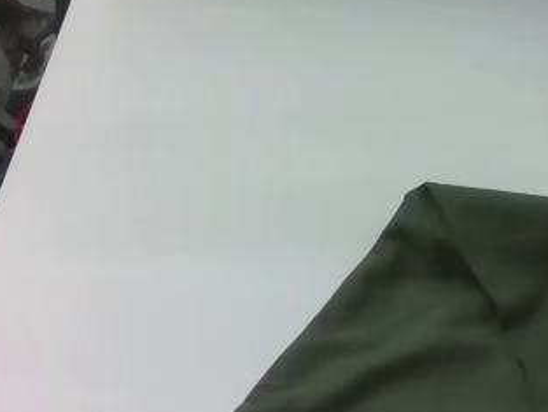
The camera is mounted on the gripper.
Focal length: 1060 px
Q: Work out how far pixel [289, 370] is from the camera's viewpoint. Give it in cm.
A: It's about 41.5cm away.
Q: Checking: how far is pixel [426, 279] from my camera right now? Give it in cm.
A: Estimated at 45.0cm.
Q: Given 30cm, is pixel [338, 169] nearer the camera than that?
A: No.
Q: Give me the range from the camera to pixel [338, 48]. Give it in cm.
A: It's 61.9cm away.
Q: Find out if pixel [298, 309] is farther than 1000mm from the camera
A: No.
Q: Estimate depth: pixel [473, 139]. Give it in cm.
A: It's 53.0cm away.
